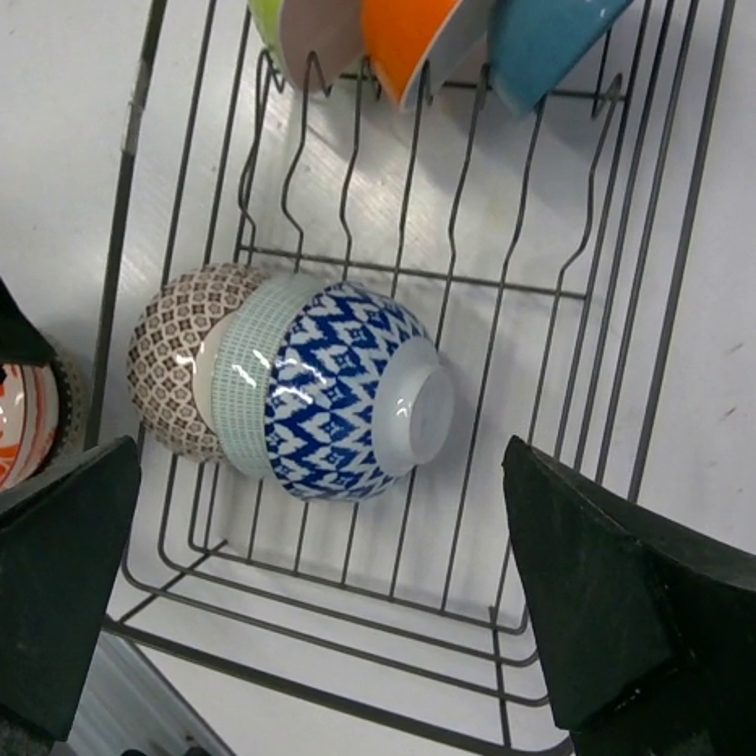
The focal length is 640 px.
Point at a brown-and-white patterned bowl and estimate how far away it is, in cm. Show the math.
Pixel: (182, 315)
Edges: (165, 444), (209, 266)
Size in the image = sqrt((209 - 165)^2 + (444 - 266)^2) = 183 px
Physical size ≈ 9.7 cm
Depth = focal length * physical size / size in the image = 640 * 9.7 / 183 = 33.9 cm
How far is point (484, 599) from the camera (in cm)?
37.8
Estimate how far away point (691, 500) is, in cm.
35.1
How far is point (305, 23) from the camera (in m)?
0.294
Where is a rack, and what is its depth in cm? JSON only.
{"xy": [386, 599], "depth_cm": 38.5}
